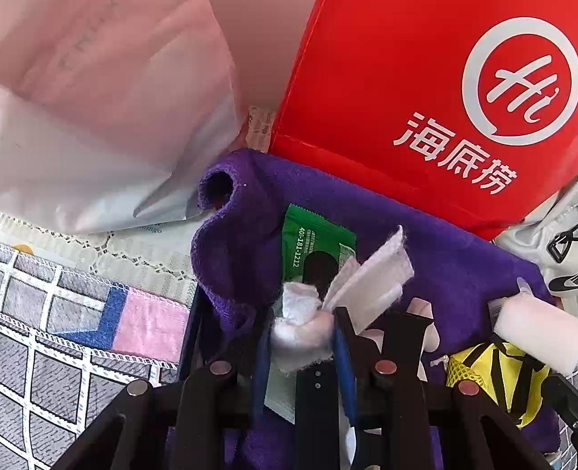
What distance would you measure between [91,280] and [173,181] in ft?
0.253

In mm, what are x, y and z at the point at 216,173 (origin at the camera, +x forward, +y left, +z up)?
(117, 32, 27)

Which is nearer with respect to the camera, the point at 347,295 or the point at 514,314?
the point at 347,295

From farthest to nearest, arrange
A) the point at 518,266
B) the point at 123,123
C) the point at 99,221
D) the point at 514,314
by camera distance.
the point at 518,266, the point at 514,314, the point at 99,221, the point at 123,123

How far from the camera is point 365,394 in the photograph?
0.067 metres

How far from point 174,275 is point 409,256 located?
0.166 metres

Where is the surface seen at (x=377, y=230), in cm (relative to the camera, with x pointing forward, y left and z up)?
(19.1, -6.3, 0.3)

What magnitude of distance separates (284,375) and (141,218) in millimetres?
108

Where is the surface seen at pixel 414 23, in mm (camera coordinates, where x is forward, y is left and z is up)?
(85, -53, 93)

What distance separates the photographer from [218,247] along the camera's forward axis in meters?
0.121

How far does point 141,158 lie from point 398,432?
0.441ft

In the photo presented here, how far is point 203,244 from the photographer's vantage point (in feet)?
0.374

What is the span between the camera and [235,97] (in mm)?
144

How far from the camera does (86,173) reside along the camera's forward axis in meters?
0.092

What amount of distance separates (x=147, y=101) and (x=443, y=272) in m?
0.230

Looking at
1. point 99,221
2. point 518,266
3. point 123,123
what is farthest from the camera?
point 518,266

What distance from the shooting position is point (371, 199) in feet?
0.581

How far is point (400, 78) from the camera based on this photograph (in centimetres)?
11.1

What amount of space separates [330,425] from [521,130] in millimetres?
188

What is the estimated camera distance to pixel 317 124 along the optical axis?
0.148 meters

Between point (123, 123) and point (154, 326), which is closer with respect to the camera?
point (123, 123)

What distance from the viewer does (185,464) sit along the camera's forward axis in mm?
40

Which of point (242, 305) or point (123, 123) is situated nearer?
point (123, 123)
